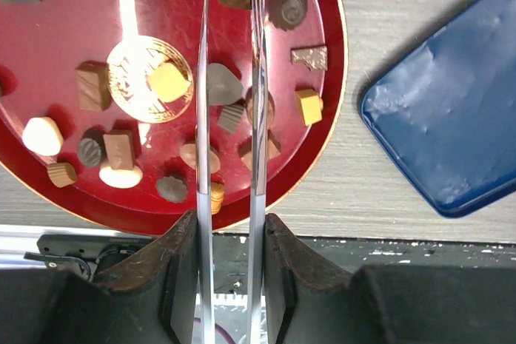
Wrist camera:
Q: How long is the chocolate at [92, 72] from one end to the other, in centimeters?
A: 3.7 centimeters
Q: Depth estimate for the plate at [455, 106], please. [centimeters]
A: 26.8 centimeters
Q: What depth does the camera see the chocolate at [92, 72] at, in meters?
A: 0.241 meters
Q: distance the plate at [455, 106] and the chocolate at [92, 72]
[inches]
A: 11.7 inches
